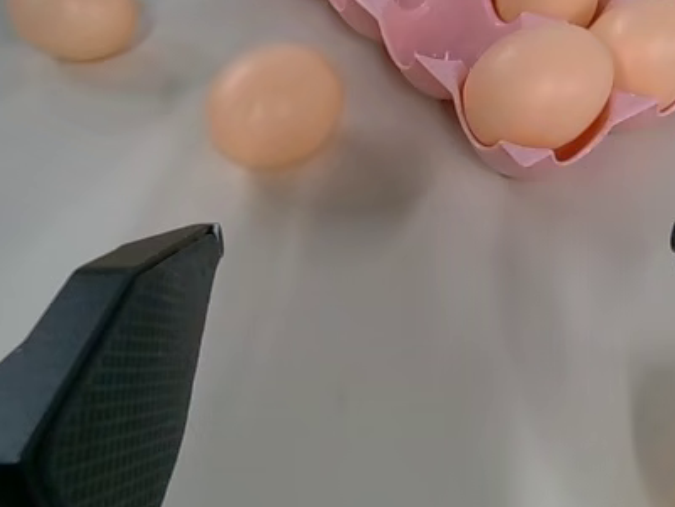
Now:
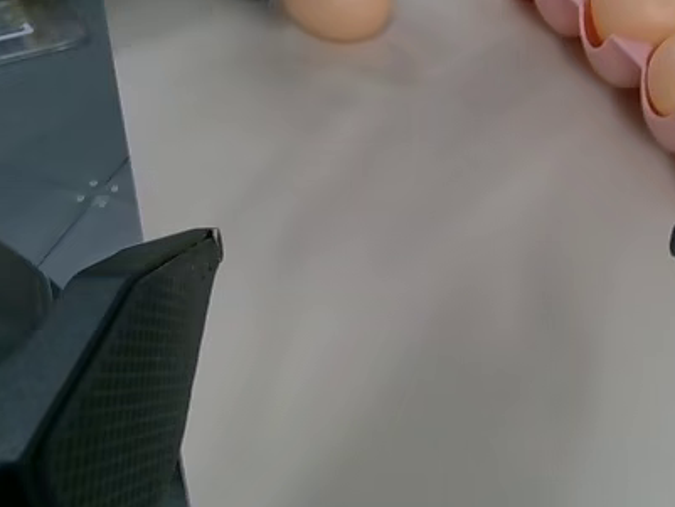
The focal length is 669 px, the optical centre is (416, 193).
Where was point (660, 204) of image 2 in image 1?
[431, 156]
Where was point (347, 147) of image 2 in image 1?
[92, 170]
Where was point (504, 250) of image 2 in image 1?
[259, 243]
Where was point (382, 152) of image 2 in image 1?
[131, 167]
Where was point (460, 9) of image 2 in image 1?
out of view
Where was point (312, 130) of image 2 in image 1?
[53, 160]
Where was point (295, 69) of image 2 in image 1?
[37, 97]
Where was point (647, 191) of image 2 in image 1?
[417, 145]
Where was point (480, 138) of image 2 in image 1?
hidden
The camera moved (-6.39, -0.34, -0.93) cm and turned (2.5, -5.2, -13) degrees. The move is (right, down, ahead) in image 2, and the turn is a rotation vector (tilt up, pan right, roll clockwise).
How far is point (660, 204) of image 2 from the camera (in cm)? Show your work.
Same point in image 1: (431, 156)
Lens distortion: small
With the camera's turn undone = (431, 156) rotated by (-2.5, 5.2, 13) degrees = (496, 196)
Shift in x = 496 - 660 = -164 px
Pixels from centre = 496 - 416 = 80 px
Depth = (focal length * move right - pixels from centre * move ahead) / shift = (669 * (-6.39) - 80 * (-0.93)) / (-164) = (-4274.91 - (-74.4)) / (-164) = -4200.51 / (-164) = 25.6 cm
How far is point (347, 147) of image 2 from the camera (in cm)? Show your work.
Same point in image 1: (92, 170)
Lens distortion: small
With the camera's turn undone = (92, 170) rotated by (-2.5, 5.2, 13) degrees = (174, 137)
Shift in x = 174 - 347 = -173 px
Pixels from centre = 174 - 416 = -242 px
Depth = (focal length * move right - pixels from centre * move ahead) / shift = (669 * (-6.39) - (-242) * (-0.93)) / (-173) = (-4274.91 - 225.06) / (-173) = -4499.97 / (-173) = 26.0 cm
